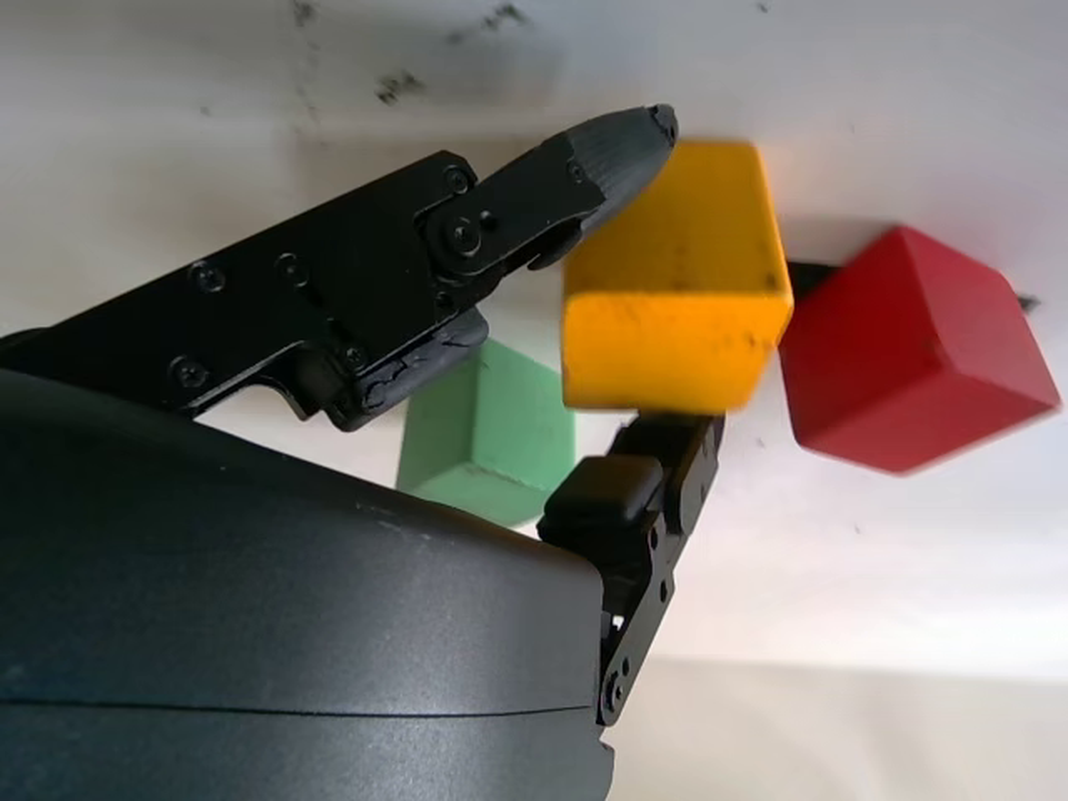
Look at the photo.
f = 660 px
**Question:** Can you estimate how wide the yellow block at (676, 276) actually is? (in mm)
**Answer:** 48

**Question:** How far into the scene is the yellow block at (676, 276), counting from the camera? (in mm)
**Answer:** 140

